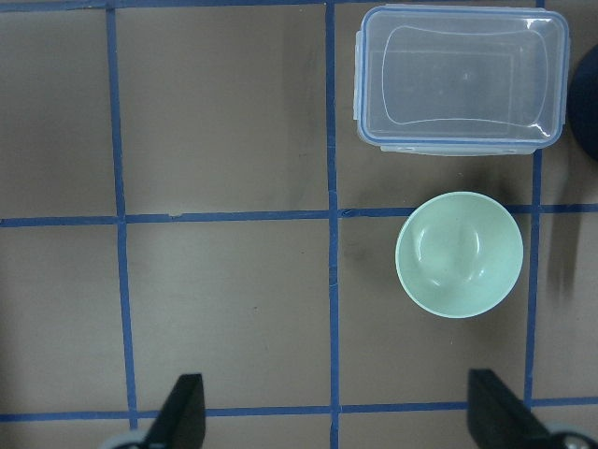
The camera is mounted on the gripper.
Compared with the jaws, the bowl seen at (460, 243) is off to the right.
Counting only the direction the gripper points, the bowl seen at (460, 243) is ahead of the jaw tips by 35 cm.
